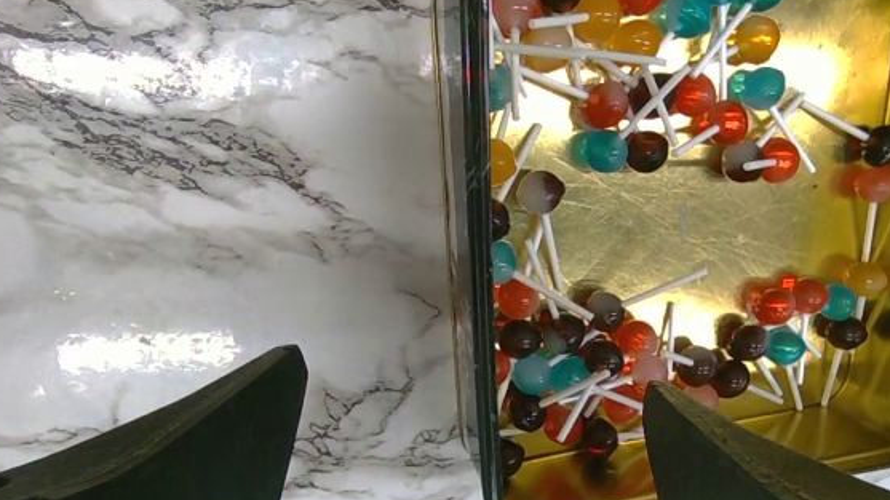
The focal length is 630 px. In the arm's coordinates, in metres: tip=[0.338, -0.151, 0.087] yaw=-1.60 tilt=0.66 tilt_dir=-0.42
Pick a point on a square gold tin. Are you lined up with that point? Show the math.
Square gold tin: at (889, 16)
Where the gripper would land if it went straight down: (417, 323)
Error right in the image ≈ 0.170 m
Error up in the image ≈ 0.103 m
Image right, in the arm's axes = (cos(yaw), sin(yaw)) = (cos(-1.60), sin(-1.60)) = (-0.029, -1.000)
Image up, in the arm's axes = (-sin(yaw), cos(yaw)) = (1.000, -0.029)
Move = error right · image right + error up · image up = 0.170 · (-0.029, -1.000) + 0.103 · (1.000, -0.029) = (0.098, -0.173) m
Goal = tip + move = (0.338, -0.151) + (0.098, -0.173) = (0.436, -0.324) m
Distance to move = √(0.098² + (-0.173)²) = 0.199 m
Lined up (within 0.02 m)? 0.199 ≥ 0.02, so no
